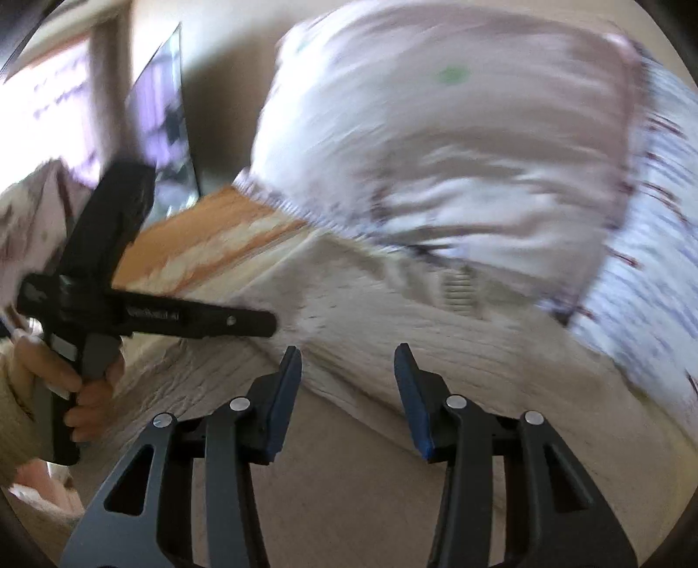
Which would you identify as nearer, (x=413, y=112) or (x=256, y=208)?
(x=413, y=112)

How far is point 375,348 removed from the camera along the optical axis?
0.203m

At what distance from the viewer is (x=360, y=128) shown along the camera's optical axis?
0.235m

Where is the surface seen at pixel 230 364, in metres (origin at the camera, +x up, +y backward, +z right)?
(-0.065, -0.197, -0.097)

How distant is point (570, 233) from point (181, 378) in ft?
1.185

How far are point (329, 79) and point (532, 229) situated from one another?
25.3cm

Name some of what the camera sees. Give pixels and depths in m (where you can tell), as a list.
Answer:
- dark glass panel (166, 122)
- sweater (436, 350): 0.198 m

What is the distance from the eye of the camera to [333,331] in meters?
0.224

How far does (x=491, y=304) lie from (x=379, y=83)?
0.235 metres

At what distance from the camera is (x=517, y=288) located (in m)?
0.218

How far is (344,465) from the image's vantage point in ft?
0.465

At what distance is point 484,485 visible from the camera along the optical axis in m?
0.042

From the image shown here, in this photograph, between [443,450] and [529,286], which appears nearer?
[443,450]

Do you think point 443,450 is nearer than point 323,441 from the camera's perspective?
Yes

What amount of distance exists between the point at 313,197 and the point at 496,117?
23.0 centimetres

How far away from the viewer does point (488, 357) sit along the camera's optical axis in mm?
190

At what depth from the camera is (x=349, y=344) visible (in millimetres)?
211

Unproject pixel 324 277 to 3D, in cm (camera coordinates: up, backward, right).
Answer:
(0.6, -27.7, -2.5)
